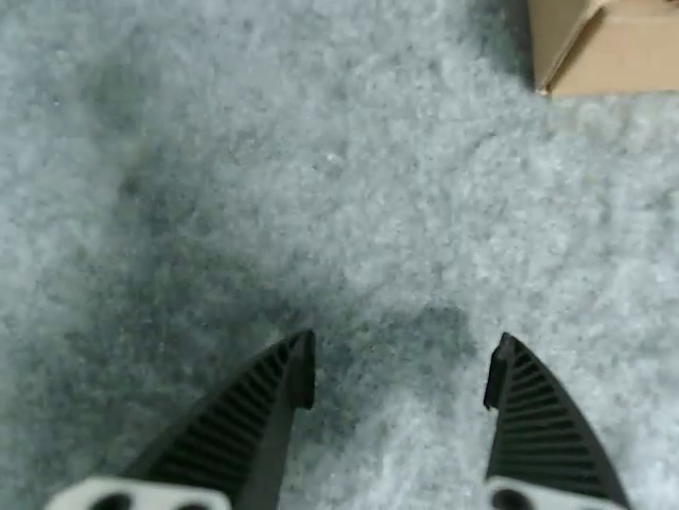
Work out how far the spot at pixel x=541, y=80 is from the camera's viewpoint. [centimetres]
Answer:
13.5 centimetres.
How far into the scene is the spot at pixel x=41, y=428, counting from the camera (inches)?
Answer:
5.4 inches.
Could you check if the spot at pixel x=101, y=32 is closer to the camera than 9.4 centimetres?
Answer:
No.
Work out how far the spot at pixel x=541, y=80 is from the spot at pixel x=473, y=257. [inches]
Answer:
2.1 inches.
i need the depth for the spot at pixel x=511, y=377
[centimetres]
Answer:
10.4 centimetres.
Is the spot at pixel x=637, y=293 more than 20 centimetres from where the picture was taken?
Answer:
No.
